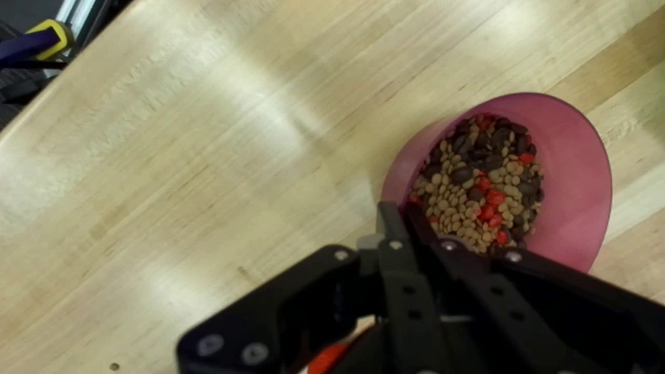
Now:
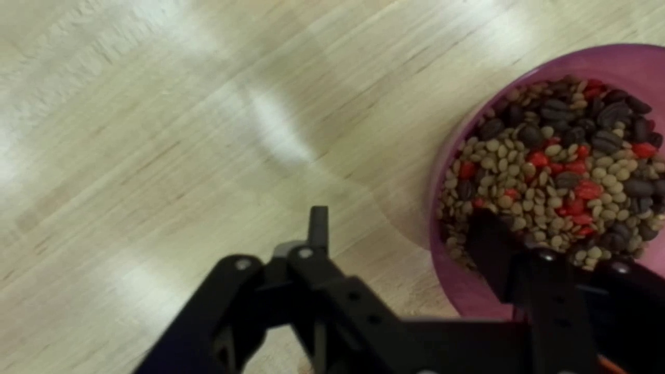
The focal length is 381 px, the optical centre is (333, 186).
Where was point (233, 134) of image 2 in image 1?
[248, 157]
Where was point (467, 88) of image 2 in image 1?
[426, 110]
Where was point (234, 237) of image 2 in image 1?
[253, 235]
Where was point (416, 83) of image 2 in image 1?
[385, 110]
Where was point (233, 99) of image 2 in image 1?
[247, 131]
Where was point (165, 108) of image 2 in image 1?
[197, 140]
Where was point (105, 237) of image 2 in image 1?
[156, 240]
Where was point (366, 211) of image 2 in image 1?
[354, 210]
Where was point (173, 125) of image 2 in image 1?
[203, 153]
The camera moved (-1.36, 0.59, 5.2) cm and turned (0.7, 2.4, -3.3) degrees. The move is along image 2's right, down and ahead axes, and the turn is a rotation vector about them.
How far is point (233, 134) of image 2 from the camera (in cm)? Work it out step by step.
Match in image 1: (248, 157)
Lens distortion: small
Without the rotation = (248, 157) rotated by (-0.7, -2.4, 3.3) degrees = (233, 156)
Shift in y = 156 - 134 = 22 px
Pixels from centre = 156 - 186 = -30 px
Depth = (focal length * move down - pixels from centre * move ahead) / shift = (381 * 0.59 - (-30) * 5.2) / 22 = (224.79 - (-156)) / 22 = 380.79 / 22 = 17.3 cm
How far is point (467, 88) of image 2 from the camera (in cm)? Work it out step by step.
Match in image 1: (426, 110)
Lens distortion: small
Without the rotation = (426, 110) rotated by (-0.7, -2.4, 3.3) degrees = (413, 120)
Shift in x = 413 - 467 = -54 px
Pixels from centre = 413 - 333 = 80 px
Depth = (focal length * move right - pixels from centre * move ahead) / shift = (381 * (-1.36) - 80 * 5.2) / (-54) = (-518.16 - 416) / (-54) = -934.16 / (-54) = 17.3 cm
